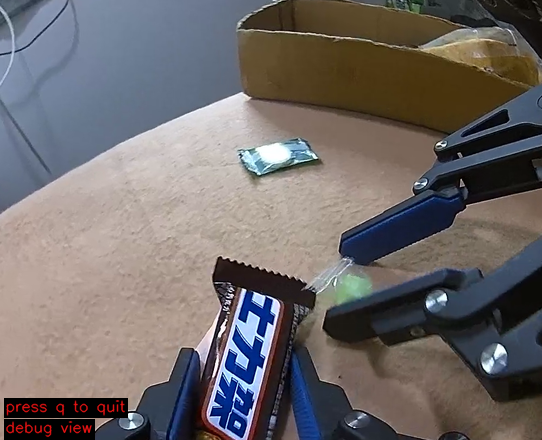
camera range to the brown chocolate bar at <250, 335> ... 10 centimetres
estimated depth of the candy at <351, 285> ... 13 centimetres
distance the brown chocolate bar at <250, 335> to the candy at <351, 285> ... 5 centimetres
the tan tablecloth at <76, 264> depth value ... 16 centimetres
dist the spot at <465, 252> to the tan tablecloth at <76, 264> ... 21 centimetres
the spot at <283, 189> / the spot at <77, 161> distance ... 57 centimetres
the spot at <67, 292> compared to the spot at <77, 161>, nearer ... The spot at <67, 292>
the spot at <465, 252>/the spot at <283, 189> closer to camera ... The spot at <465, 252>
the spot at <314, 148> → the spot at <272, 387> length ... 16 centimetres
